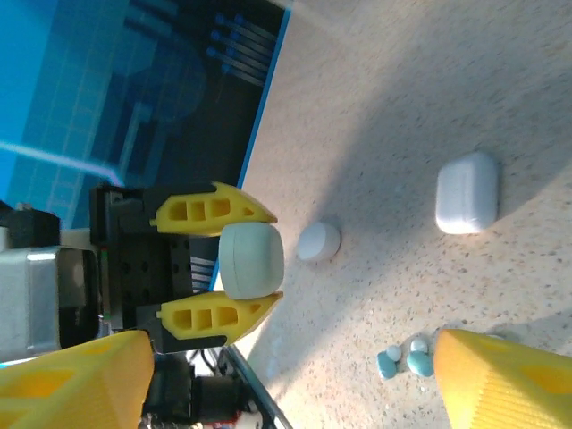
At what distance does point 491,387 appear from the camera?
6.9 cm

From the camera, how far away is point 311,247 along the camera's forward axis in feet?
1.318

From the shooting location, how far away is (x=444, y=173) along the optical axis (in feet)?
0.883

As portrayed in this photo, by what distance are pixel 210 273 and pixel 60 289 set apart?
693 millimetres

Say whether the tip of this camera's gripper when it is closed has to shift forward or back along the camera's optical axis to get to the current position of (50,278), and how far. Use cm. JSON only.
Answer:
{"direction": "forward", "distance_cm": 3.5}

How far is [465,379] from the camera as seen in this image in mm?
79

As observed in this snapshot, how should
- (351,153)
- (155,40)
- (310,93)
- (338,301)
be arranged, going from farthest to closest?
(155,40), (310,93), (351,153), (338,301)

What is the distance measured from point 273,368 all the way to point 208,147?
1.642 ft

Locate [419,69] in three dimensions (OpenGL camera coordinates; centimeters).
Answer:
(13.4, 15.1, -35.2)

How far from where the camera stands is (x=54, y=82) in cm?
63.6

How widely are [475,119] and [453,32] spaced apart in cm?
10.3

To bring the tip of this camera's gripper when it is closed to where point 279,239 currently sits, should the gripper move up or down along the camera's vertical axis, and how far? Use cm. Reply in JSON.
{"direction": "up", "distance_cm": 2.3}

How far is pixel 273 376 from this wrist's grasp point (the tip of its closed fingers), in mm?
397

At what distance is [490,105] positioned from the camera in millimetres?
272

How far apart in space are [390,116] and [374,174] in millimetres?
65

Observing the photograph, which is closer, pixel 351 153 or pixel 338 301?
pixel 338 301

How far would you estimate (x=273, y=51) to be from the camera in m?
0.799

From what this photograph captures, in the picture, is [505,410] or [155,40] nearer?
[505,410]

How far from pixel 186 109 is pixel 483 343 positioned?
758 mm

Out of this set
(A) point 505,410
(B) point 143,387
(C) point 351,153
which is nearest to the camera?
(A) point 505,410

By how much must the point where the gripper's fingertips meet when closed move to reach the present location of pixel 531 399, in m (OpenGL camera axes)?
(0.040, 0.004, 0.035)

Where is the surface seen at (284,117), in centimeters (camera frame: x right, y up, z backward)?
(-0.5, 18.2, -63.5)

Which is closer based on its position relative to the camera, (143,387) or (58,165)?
(143,387)

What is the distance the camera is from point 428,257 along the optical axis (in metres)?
0.289

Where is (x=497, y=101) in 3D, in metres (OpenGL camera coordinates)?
(0.162, 0.090, -0.267)

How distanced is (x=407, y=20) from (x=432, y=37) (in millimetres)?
58

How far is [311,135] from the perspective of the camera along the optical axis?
52.4 cm
